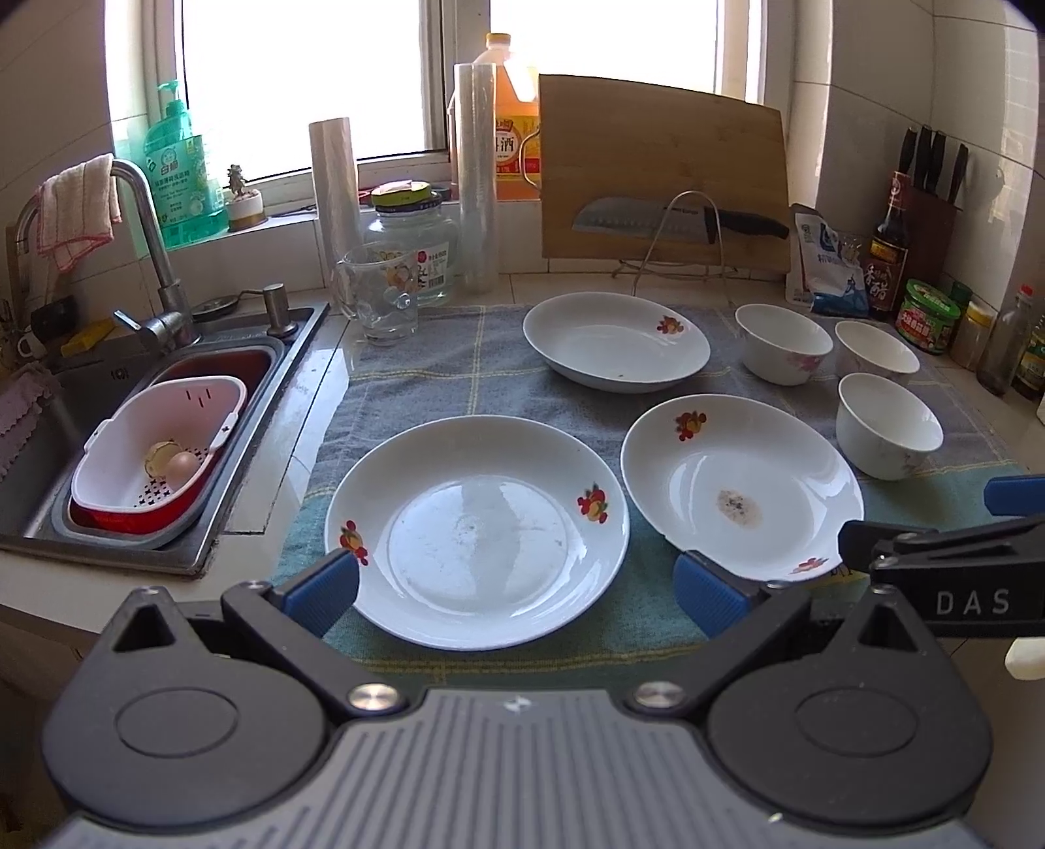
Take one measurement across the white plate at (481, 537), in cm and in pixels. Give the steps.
Actual span ~ 17.6 cm
Edge pixels: (325, 533), (628, 533)
Span in pixels = 628 - 325 = 303 px
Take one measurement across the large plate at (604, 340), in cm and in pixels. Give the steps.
Actual span ~ 17.8 cm
Edge pixels: (524, 323), (706, 362)
Span in pixels = sqrt((706 - 524)**2 + (362 - 323)**2) = 186 px
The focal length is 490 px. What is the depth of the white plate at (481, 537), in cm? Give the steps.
Distance = focal length * actual span / span in pixels = 490 * 17.6 / 303 = 28.5 cm
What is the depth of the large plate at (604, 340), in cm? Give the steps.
Distance = focal length * actual span / span in pixels = 490 * 17.8 / 186 = 46.9 cm
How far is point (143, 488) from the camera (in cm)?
42.4
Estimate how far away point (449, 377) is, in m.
0.45
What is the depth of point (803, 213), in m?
0.58
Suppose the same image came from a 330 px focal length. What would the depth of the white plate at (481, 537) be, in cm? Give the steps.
Distance = focal length * actual span / span in pixels = 330 * 17.6 / 303 = 19.2 cm
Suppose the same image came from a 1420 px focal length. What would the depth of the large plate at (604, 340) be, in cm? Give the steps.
Distance = focal length * actual span / span in pixels = 1420 * 17.8 / 186 = 135.9 cm
